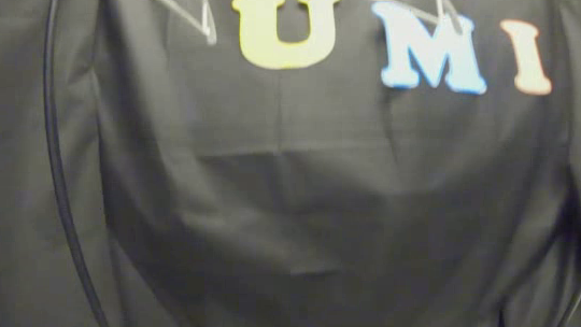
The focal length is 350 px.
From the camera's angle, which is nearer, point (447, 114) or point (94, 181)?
point (447, 114)

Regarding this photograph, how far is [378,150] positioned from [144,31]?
82.8cm

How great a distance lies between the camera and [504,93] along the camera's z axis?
2.733ft

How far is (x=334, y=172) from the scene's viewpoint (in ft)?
2.73

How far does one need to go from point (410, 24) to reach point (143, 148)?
2.908ft

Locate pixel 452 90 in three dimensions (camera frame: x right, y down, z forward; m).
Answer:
(0.423, -0.228, 0.822)

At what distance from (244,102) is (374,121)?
0.35m

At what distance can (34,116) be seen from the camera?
2.705 feet

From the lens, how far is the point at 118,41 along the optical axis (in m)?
0.97

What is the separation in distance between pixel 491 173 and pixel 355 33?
560 mm

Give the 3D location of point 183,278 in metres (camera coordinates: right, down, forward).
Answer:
(-0.326, 0.387, 0.950)

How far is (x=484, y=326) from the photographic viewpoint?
84.6cm

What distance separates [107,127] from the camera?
102.8 centimetres

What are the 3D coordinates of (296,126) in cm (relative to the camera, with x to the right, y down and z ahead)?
(1.5, -10.7, 86.6)

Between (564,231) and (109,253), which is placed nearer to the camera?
(564,231)

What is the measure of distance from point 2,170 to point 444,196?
1.19m

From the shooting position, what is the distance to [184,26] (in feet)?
3.19

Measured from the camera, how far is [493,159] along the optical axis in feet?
2.63

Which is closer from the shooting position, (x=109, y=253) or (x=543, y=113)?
(x=543, y=113)

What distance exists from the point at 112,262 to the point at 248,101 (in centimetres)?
77.3

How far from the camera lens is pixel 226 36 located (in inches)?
37.36
